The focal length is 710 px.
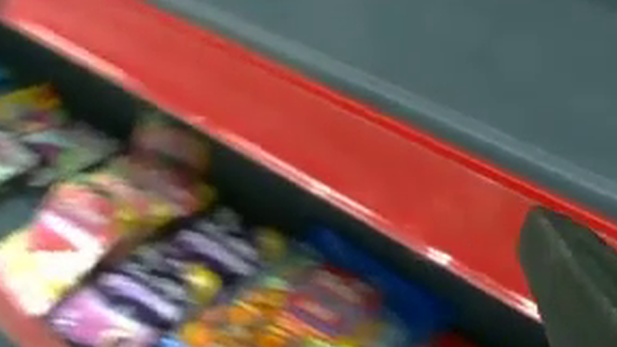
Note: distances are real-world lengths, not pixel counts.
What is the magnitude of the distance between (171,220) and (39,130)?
267mm

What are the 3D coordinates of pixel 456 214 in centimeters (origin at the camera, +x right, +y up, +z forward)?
(5.0, -1.5, 25.5)

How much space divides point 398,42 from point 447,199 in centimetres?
8.7

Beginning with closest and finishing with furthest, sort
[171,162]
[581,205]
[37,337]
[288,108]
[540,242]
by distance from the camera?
[540,242] → [581,205] → [288,108] → [37,337] → [171,162]

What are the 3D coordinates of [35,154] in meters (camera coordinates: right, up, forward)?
(-0.344, 0.026, 0.875)

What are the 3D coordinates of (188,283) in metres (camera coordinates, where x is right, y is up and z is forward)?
(-0.121, -0.113, 0.715)

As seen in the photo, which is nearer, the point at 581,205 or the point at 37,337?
the point at 581,205

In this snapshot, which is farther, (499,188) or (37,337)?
(37,337)

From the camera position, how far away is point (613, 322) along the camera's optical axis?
10.4 centimetres

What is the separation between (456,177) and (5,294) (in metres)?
0.59

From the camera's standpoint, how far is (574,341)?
11.5cm

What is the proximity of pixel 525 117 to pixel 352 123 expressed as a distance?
0.199 feet

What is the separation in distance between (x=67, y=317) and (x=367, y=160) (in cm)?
49.9

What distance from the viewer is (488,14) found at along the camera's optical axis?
0.35m

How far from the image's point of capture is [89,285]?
70.8cm

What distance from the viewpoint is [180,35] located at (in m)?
0.31

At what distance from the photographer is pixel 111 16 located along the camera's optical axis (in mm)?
333

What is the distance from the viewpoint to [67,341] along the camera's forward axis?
65.6 cm

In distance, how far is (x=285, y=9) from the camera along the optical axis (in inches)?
12.91

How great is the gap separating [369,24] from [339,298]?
40.6 centimetres

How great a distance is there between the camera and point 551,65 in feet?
1.03

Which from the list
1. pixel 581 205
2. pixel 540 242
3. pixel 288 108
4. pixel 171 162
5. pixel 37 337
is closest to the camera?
pixel 540 242

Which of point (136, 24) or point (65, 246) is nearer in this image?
point (136, 24)
